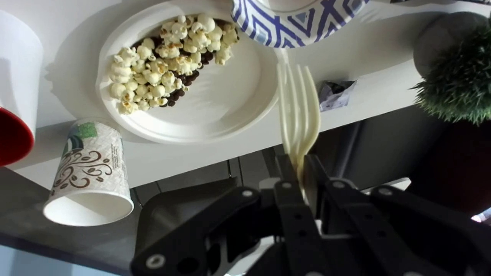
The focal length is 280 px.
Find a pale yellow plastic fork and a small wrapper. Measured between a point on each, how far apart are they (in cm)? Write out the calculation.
Pale yellow plastic fork: pixel (301, 111), depth ≈ 17.6 cm
Small wrapper: pixel (336, 95), depth ≈ 41.4 cm
Offset in the image plane ≈ 10.8 cm
Depth offset = 41.4 - 17.6 = 23.8 cm
Distance = √(offset in the image plane² + depth offset²) = √(10.8² + 23.8²) = 26.1 cm
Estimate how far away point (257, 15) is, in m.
0.274
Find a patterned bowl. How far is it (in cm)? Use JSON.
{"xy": [299, 27], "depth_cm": 29.7}
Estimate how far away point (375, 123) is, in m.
1.127
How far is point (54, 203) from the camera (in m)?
0.298
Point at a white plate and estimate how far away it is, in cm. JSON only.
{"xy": [234, 92], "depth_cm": 38.2}
